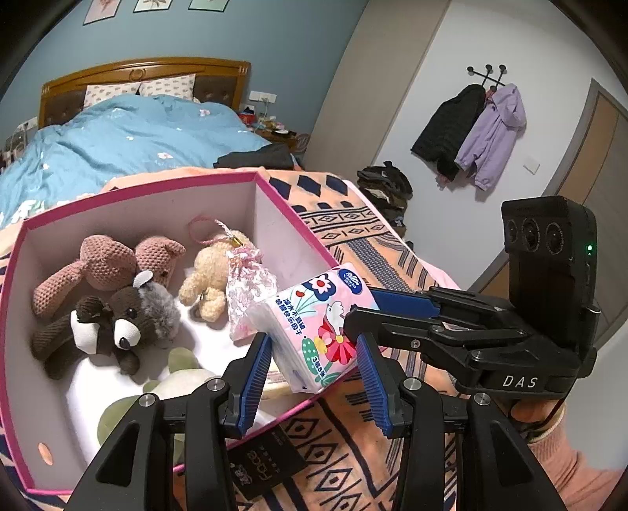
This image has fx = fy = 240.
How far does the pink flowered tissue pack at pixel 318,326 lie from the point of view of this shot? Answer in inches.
4.7 inches.

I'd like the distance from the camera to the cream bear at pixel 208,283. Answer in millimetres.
235 millimetres from the camera.

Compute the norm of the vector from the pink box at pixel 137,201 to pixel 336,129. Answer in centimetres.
About 216.9 centimetres, straight-line.

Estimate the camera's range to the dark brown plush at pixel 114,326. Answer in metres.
Maybe 0.142 metres.

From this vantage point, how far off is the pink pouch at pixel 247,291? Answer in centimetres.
It's about 23.5 centimetres away.

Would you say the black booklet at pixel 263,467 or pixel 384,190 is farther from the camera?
Pixel 384,190, it's more distant.

